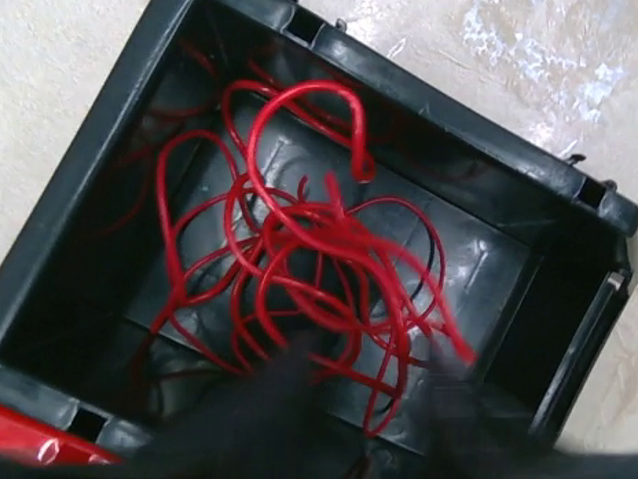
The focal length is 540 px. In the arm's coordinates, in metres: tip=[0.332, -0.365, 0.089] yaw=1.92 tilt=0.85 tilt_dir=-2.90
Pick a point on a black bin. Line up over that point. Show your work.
Black bin: pixel (542, 240)
Spot straight below the gripper: (350, 319)
Error right in the image ≈ 0.071 m
Error up in the image ≈ 0.032 m
Image right, in the arm's axes = (cos(yaw), sin(yaw)) = (cos(1.92), sin(1.92)) = (-0.342, 0.940)
Image up, in the arm's axes = (-sin(yaw), cos(yaw)) = (-0.940, -0.342)
Move = error right × image right + error up × image up = 0.071 × (-0.342, 0.940) + 0.032 × (-0.940, -0.342) = (-0.054, 0.056) m
New position = tip + move = (0.332, -0.365) + (-0.054, 0.056) = (0.278, -0.309) m
Length of the move = √((-0.054)² + 0.056²) = 0.078 m
Lined up already (within 0.02 m)? 0.078 ≥ 0.02, so no
